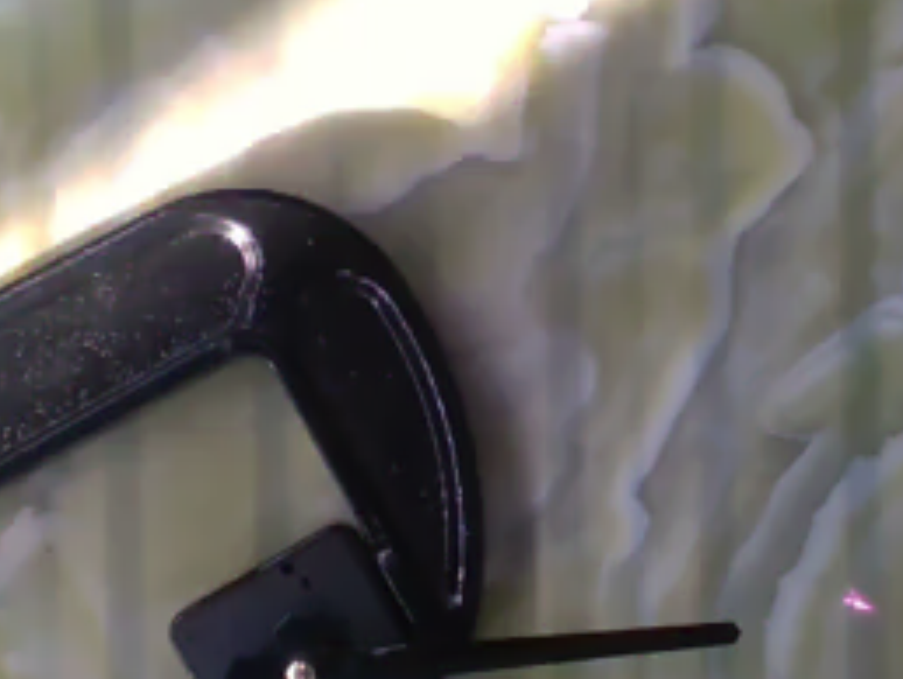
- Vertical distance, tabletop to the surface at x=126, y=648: 0.0 cm
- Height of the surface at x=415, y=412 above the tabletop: 1.6 cm
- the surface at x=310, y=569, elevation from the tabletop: 2.5 cm
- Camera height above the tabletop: 42.8 cm
